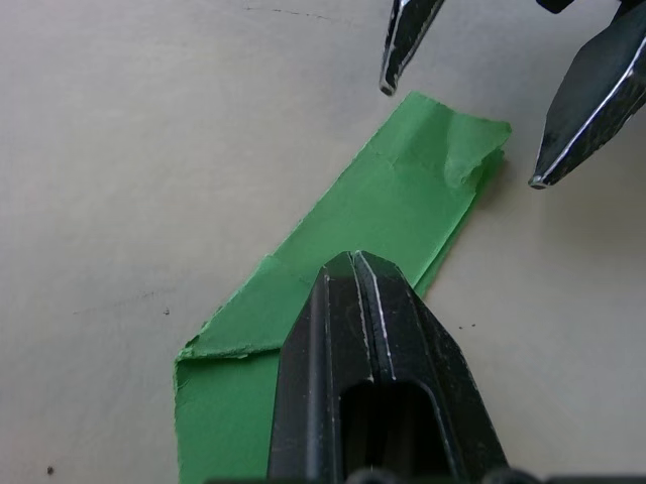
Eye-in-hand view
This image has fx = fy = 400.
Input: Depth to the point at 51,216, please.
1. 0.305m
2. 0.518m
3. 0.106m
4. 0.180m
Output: 3
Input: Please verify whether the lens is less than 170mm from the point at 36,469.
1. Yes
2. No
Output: 1
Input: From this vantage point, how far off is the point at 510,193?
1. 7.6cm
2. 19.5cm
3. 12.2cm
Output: 3
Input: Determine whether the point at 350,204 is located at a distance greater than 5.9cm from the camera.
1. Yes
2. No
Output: 1
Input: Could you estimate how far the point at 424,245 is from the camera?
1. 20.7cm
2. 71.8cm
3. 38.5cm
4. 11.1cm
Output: 4
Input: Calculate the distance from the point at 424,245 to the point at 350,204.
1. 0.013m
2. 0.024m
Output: 2
